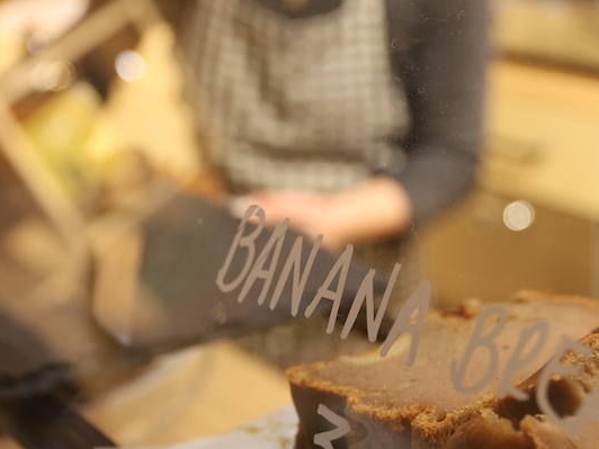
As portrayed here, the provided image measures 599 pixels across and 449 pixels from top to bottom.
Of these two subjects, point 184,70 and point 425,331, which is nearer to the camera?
point 425,331

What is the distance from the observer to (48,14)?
109cm

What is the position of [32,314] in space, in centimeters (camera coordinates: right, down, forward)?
(-19, 6, 76)

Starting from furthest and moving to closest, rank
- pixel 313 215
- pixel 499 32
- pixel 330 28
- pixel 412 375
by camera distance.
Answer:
pixel 499 32 → pixel 330 28 → pixel 313 215 → pixel 412 375

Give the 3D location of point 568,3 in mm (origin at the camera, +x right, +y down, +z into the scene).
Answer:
(425, -348, 1677)

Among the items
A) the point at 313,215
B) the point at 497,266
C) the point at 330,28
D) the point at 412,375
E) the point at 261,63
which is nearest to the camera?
the point at 412,375

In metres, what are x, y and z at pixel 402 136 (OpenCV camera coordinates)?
(0.05, -0.05, 0.56)

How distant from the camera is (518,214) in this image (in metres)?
0.62

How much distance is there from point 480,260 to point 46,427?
10.6 inches

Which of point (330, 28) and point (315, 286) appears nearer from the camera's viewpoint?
point (315, 286)

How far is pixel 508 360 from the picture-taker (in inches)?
15.8

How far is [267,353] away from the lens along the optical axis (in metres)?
0.51

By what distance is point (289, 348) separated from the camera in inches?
19.2

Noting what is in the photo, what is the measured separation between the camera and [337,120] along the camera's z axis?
2.60 ft

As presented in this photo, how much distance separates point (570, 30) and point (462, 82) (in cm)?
117

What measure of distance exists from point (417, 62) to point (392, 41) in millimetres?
62

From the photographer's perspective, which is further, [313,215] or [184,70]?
[184,70]

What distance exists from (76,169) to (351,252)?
1.89 feet

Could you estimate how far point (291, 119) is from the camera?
966 millimetres

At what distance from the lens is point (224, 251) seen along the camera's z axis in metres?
0.57

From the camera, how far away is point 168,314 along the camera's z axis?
626 millimetres

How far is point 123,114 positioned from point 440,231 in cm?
66

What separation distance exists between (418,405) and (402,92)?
18 cm
